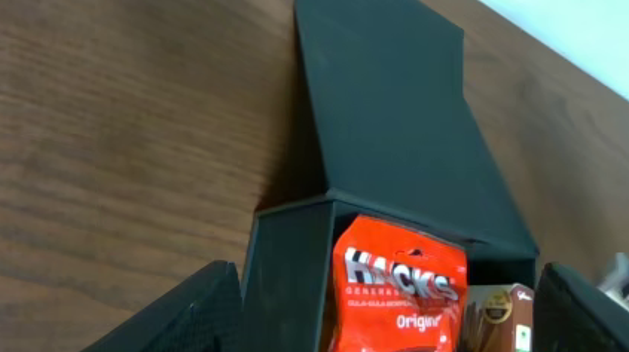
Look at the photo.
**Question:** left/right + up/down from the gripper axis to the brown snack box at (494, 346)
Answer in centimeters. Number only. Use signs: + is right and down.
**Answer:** [7.6, 21.6]

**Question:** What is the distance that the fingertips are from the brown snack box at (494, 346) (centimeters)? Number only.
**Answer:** 27.8

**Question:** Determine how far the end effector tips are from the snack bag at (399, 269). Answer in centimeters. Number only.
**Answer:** 20.7

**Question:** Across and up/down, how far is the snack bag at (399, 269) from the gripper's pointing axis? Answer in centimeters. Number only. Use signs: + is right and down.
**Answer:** [0.9, 14.0]

